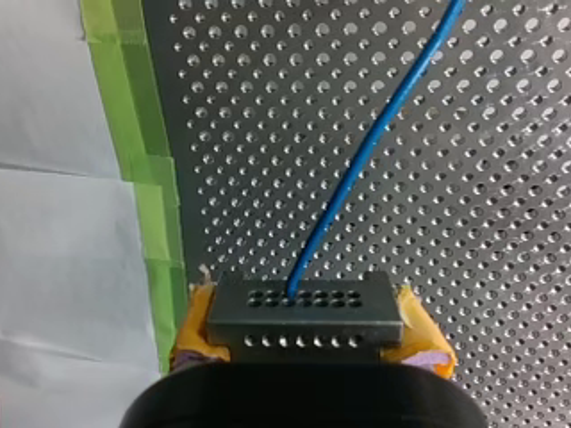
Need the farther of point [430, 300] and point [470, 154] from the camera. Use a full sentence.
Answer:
Of point [430, 300] and point [470, 154], the one with the larger depth is point [430, 300].
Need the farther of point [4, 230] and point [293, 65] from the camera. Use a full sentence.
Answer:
Of point [4, 230] and point [293, 65], the one with the larger depth is point [4, 230].
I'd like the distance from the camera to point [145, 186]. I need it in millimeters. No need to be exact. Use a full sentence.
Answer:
The camera sees point [145, 186] at a depth of 481 mm.
